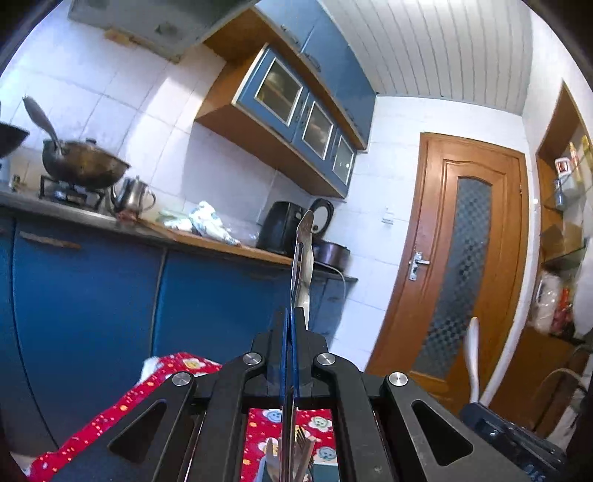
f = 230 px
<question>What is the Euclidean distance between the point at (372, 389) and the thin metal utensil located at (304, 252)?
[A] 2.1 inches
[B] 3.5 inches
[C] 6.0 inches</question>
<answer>[B] 3.5 inches</answer>
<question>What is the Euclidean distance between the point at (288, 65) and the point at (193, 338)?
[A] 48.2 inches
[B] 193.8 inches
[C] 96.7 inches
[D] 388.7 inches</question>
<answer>[A] 48.2 inches</answer>
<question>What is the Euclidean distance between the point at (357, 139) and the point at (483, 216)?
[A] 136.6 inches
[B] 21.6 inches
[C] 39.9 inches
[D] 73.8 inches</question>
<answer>[C] 39.9 inches</answer>
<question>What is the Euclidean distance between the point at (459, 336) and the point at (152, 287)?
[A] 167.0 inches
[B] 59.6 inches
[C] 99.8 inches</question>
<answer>[B] 59.6 inches</answer>
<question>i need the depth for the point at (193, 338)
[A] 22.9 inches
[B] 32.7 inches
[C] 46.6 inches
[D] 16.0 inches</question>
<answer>[A] 22.9 inches</answer>
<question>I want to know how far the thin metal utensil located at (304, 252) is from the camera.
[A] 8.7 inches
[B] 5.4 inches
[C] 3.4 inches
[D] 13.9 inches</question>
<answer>[B] 5.4 inches</answer>
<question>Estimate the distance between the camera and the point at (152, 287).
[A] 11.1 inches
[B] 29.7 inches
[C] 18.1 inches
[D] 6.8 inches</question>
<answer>[C] 18.1 inches</answer>
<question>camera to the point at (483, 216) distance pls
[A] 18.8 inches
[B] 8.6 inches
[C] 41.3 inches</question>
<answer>[C] 41.3 inches</answer>
